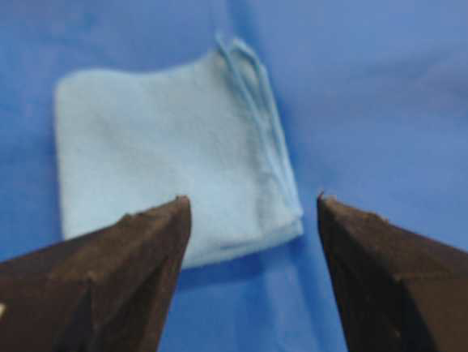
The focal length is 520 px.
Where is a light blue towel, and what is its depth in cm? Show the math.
Position in the image: (193, 130)
Edges: (60, 186), (284, 136)
Span in the image = sqrt((284 - 60)^2 + (186 - 136)^2) = 230 px
True span: about 14.8 cm
Depth = focal length * true span / span in the image = 520 * 14.8 / 230 = 33.5 cm
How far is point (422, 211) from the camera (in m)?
0.326
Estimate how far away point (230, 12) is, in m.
0.398
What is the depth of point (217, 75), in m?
0.361
